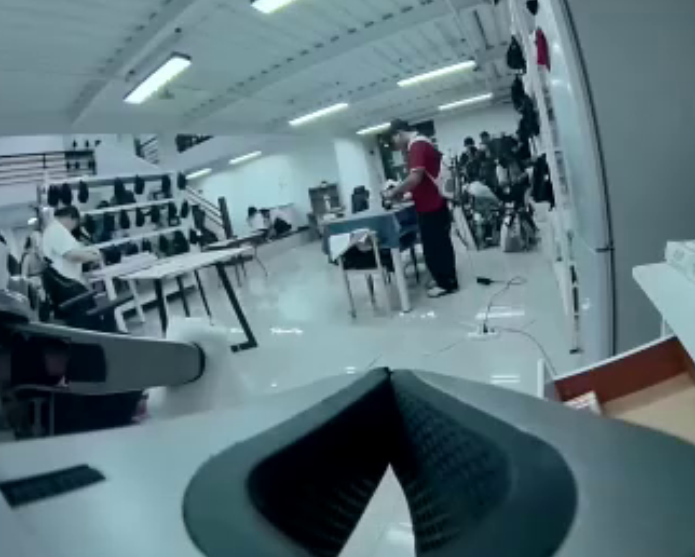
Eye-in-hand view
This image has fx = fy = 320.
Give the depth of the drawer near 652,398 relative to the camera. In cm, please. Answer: Roughly 52 centimeters.
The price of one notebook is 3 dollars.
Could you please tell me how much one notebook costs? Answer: 3 dollars
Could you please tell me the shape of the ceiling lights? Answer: The ceiling lights are long, narrow rectangles.
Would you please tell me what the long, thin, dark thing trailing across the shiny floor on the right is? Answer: It appears to be an electrical cable.
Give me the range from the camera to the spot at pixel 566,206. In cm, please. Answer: 127 centimeters from the camera.
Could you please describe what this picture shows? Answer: The picture shows a large, bright room with a shiny floor, where people are at tables among racks of dark items, seen from behind a gripper's dark jaws.
